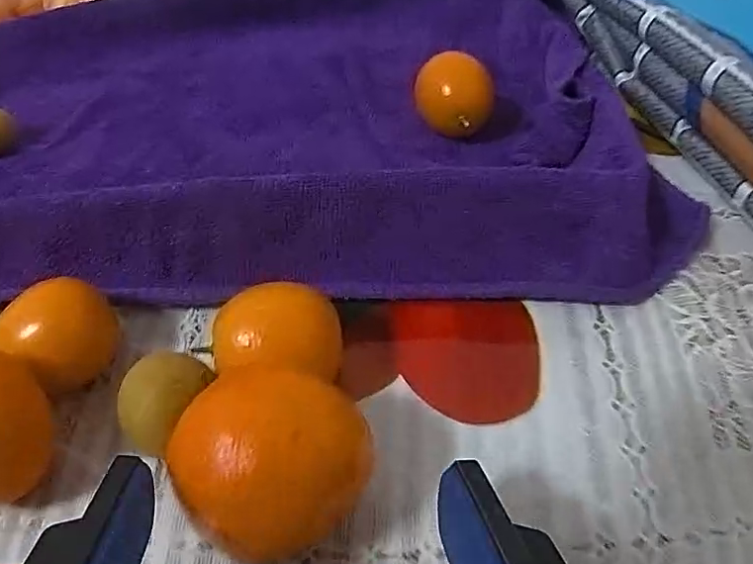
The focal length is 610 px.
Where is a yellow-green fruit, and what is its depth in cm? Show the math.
Location: (158, 386)
Endpoints: (128, 437), (185, 354)
Apparent span = √((185 - 128)² + (437 - 354)²) = 101 px
True span ≈ 2.5 cm
Depth = focal length · true span / apparent span = 610 · 2.5 / 101 = 15.1 cm
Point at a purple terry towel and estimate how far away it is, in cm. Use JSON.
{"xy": [219, 136], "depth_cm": 24.6}
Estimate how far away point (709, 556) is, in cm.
11.3
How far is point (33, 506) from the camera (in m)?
0.15
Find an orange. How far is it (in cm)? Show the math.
Location: (273, 453)
Endpoints: (200, 527), (338, 388)
Apparent span = √((338 - 200)² + (527 - 388)²) = 196 px
True span ≈ 3.9 cm
Depth = focal length · true span / apparent span = 610 · 3.9 / 196 = 12.1 cm
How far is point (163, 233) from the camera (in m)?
0.17
